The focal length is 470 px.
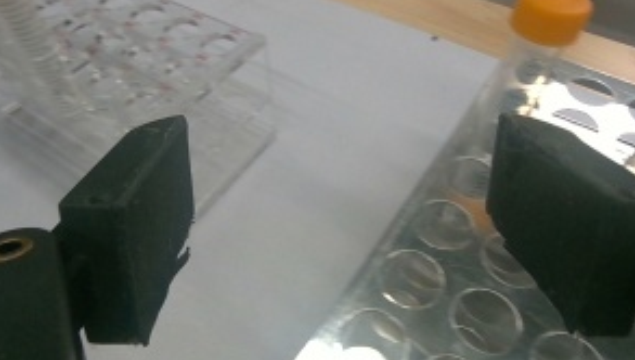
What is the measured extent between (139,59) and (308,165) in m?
0.105

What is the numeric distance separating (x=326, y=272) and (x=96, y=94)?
0.132 m

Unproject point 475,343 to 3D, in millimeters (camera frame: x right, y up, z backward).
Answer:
(43, -45, -133)

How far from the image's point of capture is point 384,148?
27.3 cm

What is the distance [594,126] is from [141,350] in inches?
8.13

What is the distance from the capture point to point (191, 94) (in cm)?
19.8

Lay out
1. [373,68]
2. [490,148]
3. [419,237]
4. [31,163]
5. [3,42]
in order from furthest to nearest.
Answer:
[373,68], [31,163], [3,42], [490,148], [419,237]

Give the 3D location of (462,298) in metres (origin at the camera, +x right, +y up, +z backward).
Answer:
(0.042, -0.034, -0.141)

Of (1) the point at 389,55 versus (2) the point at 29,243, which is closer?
(2) the point at 29,243

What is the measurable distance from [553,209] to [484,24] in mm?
340

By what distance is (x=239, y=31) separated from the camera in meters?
0.226

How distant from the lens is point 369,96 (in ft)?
0.983

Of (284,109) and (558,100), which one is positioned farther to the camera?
(284,109)

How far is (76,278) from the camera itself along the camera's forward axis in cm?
6.7

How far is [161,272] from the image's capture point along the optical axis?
3.25 inches

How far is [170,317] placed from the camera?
0.697 ft

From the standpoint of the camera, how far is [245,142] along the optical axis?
265 mm

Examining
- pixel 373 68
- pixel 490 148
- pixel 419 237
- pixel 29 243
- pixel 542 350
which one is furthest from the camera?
pixel 373 68

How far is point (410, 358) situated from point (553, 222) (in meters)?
0.064

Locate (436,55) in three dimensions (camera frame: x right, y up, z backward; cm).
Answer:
(8.3, 8.7, -32.4)

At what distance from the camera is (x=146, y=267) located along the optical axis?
0.251 ft

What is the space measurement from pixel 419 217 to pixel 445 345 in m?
0.042

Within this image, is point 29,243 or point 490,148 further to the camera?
point 490,148
